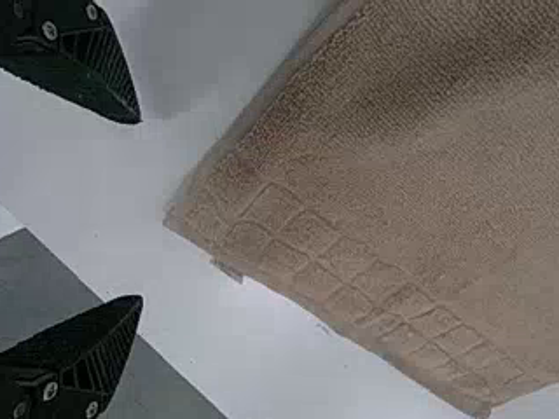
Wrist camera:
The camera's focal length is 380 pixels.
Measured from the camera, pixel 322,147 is one hundred ninety-nine millimetres away.
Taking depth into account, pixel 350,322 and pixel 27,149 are two hundred thirty-three millimetres apart.
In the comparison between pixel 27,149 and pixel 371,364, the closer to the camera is pixel 27,149.
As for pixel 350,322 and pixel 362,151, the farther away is pixel 350,322.
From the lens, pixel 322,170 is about two hundred eight millimetres away.
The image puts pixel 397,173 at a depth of two hundred six millimetres.
